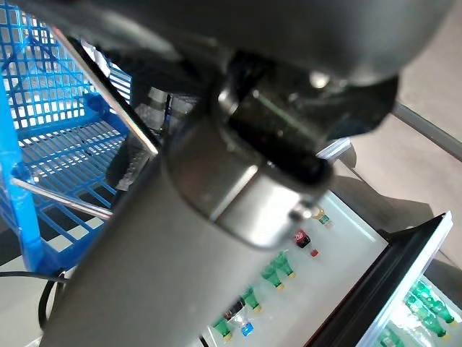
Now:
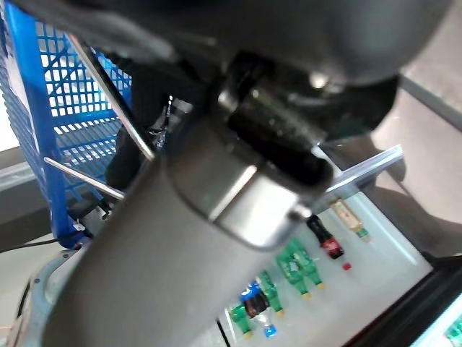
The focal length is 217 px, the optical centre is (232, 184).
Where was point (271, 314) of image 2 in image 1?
[246, 312]
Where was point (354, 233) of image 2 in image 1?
[317, 221]
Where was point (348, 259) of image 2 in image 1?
[314, 246]
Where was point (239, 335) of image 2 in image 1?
[219, 339]
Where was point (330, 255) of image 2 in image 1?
[299, 244]
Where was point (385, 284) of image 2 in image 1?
[349, 264]
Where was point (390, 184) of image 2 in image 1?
[344, 171]
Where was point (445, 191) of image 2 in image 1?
[391, 173]
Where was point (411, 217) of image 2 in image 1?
[365, 200]
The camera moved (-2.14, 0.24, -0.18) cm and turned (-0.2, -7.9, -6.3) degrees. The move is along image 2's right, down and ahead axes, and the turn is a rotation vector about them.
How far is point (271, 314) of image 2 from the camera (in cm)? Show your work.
In image 1: (246, 312)
Lens distortion: small
Without the rotation = (246, 312) rotated by (0.2, 7.9, 6.3) degrees = (262, 315)
Disparity in x = 262 - 271 = -9 px, too small to triangulate
Depth ≈ 71.4 cm
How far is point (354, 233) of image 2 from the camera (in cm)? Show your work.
In image 1: (317, 221)
Lens distortion: small
Without the rotation = (317, 221) rotated by (0.2, 7.9, 6.3) degrees = (349, 234)
Disparity in x = 349 - 354 = -5 px, too small to triangulate
Depth ≈ 86.2 cm
